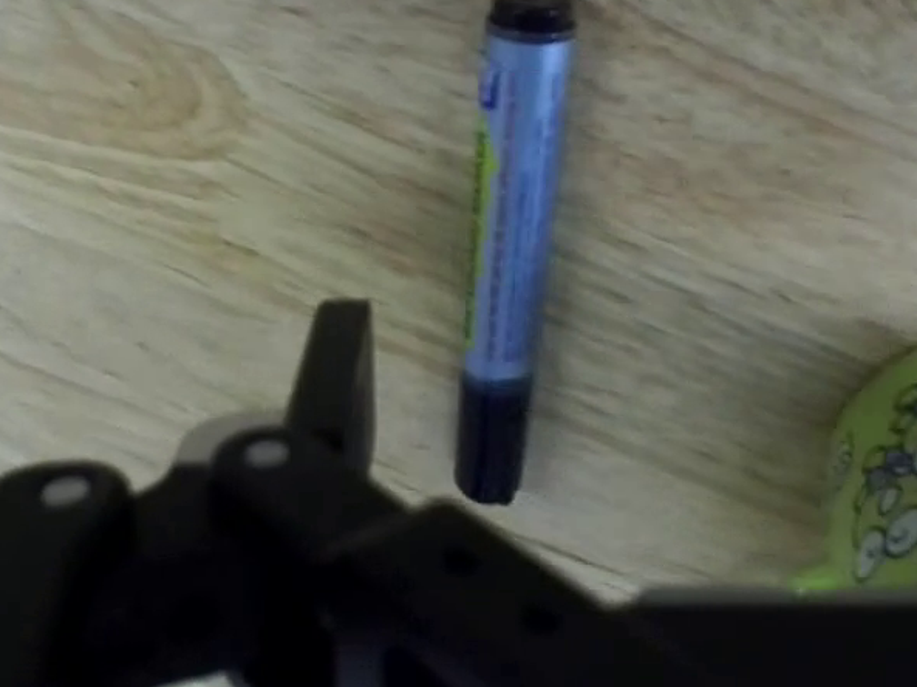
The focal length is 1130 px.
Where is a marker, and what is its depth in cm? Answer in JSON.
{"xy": [531, 25], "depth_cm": 23.1}
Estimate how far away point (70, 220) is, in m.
0.29
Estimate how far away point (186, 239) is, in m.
0.28
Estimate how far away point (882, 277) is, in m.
0.25
